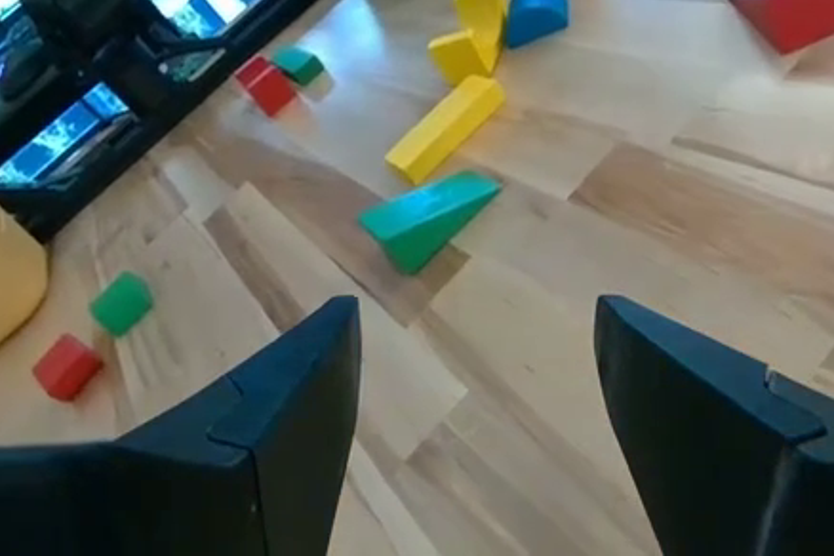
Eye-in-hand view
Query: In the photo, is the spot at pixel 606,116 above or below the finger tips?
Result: above
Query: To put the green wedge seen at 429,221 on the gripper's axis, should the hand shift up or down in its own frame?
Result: down
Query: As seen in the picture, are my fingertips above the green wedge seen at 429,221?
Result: no
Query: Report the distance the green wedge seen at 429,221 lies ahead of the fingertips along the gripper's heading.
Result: approx. 16.9 cm
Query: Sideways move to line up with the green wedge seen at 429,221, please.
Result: 1.0 cm to the left
